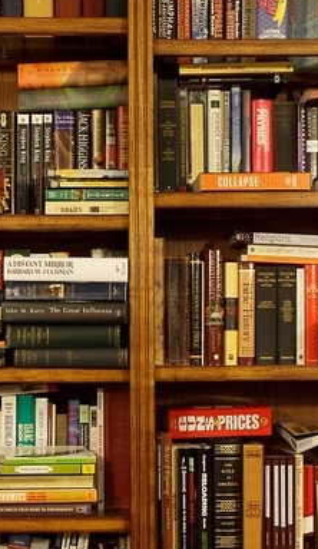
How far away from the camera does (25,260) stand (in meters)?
1.93

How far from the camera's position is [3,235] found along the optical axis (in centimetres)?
213

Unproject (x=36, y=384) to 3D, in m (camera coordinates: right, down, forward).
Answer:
(-0.26, 0.23, 1.99)

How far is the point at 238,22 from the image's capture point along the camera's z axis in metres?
2.02

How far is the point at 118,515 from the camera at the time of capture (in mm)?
1870

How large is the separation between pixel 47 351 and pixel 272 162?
618 millimetres

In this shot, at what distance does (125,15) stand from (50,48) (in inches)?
7.5

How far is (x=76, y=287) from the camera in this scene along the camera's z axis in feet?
6.27

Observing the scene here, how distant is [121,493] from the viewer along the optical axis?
1.98 m

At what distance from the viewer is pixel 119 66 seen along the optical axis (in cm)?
202

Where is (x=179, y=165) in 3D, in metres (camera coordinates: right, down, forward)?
(0.04, -0.22, 1.97)

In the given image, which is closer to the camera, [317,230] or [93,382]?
[93,382]

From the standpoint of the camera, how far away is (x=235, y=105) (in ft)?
6.63

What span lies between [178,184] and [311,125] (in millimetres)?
321

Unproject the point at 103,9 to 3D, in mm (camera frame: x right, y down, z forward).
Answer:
(-116, -549, 2033)

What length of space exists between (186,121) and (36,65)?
34 cm

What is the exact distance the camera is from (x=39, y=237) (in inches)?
85.3

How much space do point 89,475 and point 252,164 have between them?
0.73 meters

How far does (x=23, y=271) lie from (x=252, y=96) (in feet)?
2.11
